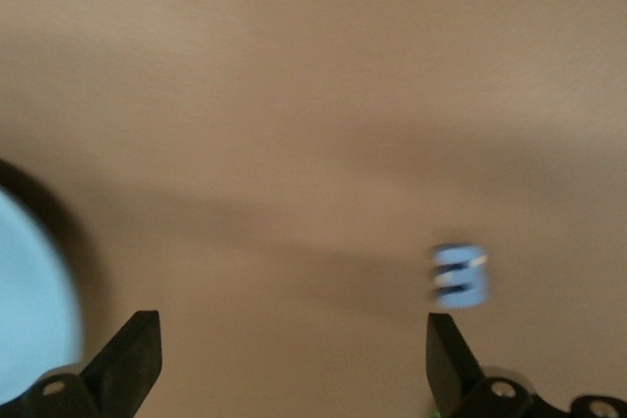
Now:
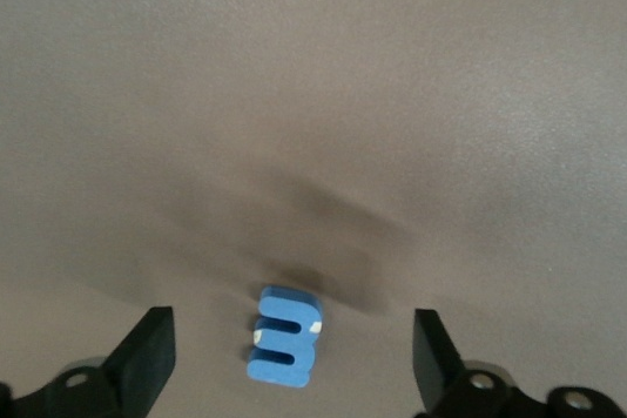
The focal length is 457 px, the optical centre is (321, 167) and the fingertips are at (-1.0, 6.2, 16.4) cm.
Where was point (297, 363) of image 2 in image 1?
[474, 288]
